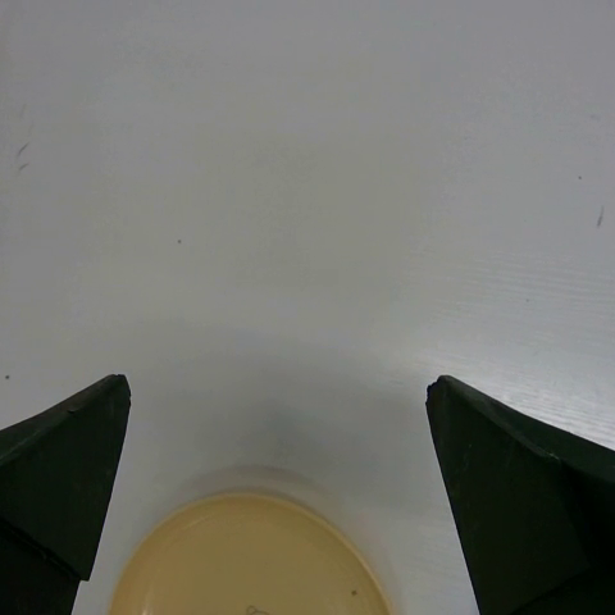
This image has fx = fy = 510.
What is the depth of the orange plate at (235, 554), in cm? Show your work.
Actual span: about 15.4 cm
Opposite edges: (135, 554), (358, 554)
Span in pixels = 358 - 135 = 223 px
Depth = focal length * actual span / span in pixels = 510 * 15.4 / 223 = 35.2 cm
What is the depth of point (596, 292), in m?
0.324
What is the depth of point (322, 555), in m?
0.330
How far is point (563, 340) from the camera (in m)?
0.323
